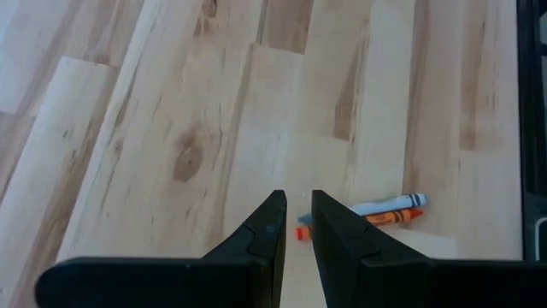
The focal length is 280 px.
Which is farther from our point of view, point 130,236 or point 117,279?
point 130,236

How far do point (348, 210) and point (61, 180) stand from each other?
192 millimetres

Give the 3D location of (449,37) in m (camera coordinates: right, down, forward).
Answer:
(0.150, -0.103, 0.236)

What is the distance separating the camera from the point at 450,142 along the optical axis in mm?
215

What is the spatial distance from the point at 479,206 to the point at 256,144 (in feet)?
0.57

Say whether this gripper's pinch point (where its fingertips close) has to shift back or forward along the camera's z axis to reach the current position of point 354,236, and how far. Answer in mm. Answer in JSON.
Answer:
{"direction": "back", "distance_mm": 42}

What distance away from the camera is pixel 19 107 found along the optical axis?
0.625 ft

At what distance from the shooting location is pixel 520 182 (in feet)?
0.70

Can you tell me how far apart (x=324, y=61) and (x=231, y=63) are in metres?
0.07

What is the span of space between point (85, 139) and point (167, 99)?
2.42 inches

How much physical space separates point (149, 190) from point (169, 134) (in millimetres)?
41

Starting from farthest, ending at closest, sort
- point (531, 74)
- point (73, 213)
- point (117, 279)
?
point (531, 74) → point (73, 213) → point (117, 279)

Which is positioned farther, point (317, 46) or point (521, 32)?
point (521, 32)

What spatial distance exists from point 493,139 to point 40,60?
350mm

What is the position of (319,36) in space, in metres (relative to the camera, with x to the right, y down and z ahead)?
(0.036, -0.098, 0.225)

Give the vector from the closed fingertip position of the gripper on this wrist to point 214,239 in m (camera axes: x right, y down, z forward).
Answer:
(-0.050, 0.037, 0.074)

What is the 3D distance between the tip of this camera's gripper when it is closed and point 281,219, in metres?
0.03

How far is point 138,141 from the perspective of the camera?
0.19m

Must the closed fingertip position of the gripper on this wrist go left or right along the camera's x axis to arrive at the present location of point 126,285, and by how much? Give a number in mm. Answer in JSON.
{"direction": "left", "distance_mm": 29}

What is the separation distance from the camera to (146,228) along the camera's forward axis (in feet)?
0.60

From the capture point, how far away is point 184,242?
182 mm

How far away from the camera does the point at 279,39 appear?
0.22 metres

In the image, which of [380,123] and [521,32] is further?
[521,32]

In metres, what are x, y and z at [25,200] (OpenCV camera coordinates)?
(-0.163, 0.029, 0.178)

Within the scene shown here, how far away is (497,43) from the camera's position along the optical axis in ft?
0.79

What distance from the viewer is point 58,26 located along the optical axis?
0.676 ft

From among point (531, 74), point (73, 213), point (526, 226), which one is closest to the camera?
point (73, 213)
